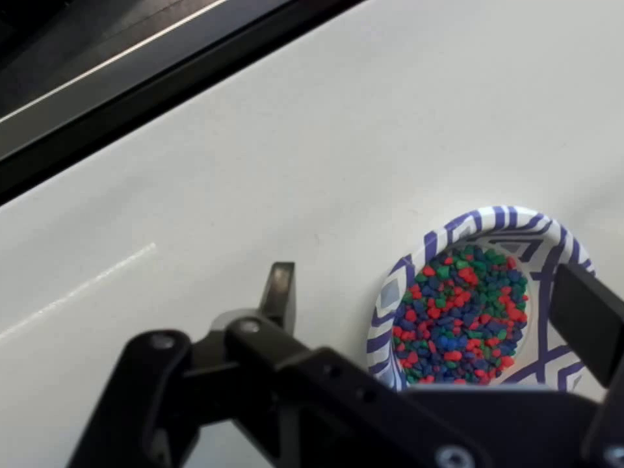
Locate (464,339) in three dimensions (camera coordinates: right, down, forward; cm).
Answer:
(9.5, 6.6, 29.2)

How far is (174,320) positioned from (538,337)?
22.0cm

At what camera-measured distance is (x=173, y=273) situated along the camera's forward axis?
10.43 inches

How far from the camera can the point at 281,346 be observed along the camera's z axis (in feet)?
0.348

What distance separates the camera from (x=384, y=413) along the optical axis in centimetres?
7.9

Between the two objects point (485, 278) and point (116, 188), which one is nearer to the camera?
point (116, 188)

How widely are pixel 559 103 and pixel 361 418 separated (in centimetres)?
28.4

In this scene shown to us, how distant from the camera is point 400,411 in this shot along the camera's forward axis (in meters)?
0.078

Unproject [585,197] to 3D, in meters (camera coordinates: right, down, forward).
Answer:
(0.184, -0.024, 0.314)

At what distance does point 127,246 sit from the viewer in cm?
25.7

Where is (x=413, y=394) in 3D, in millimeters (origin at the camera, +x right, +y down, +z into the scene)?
(21, 33, 96)

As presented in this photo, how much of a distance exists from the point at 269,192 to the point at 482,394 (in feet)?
0.625

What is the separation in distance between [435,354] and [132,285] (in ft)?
0.598

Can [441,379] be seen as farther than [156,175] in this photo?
Yes

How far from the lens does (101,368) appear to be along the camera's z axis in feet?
0.881

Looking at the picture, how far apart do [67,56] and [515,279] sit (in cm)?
100.6

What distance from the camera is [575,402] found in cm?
9.1

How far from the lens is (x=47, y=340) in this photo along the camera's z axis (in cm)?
26.0

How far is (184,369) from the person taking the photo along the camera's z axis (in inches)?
4.02

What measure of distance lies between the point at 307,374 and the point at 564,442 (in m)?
0.047
